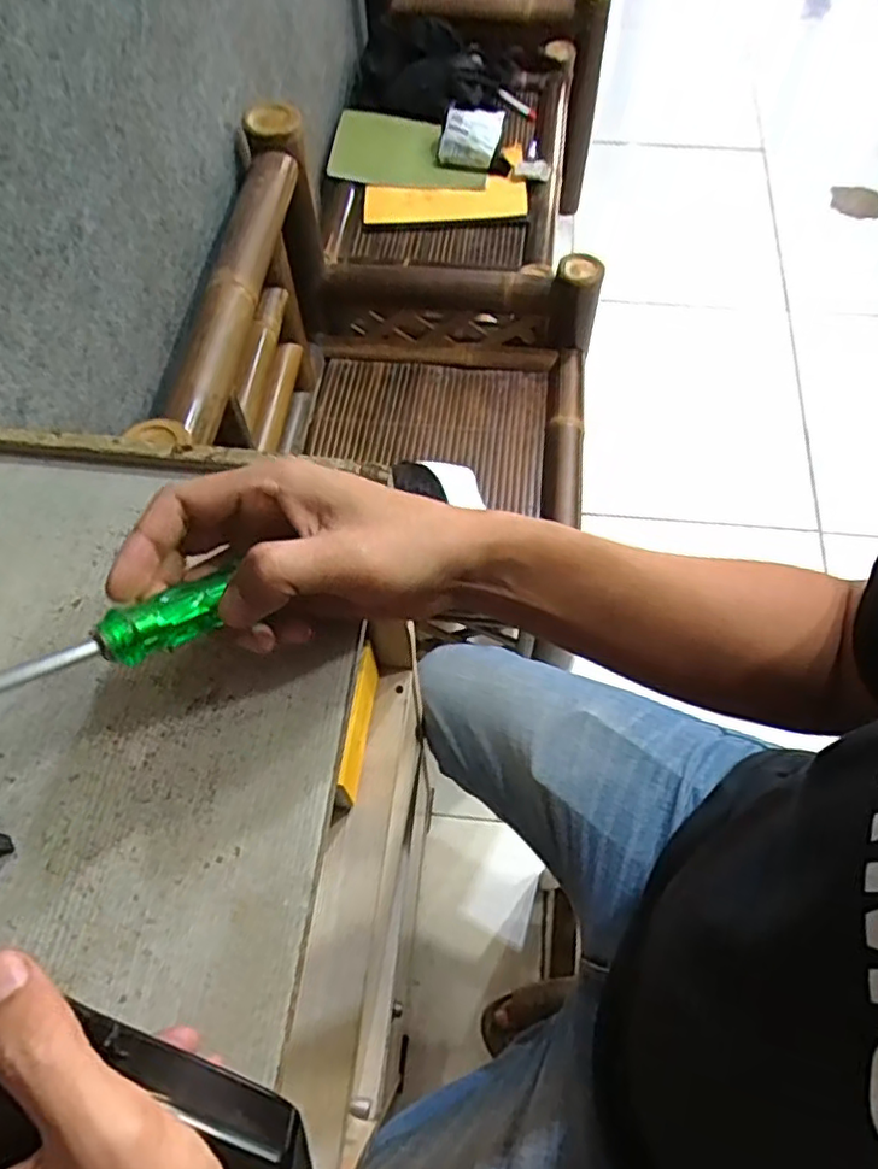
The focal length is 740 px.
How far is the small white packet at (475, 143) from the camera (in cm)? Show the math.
Edges: (439, 139), (500, 139)
True size ≈ 11.6 cm
Apparent size = 500 - 439 = 61 px
Depth = focal length · true size / apparent size = 740 · 11.6 / 61 = 140.7 cm
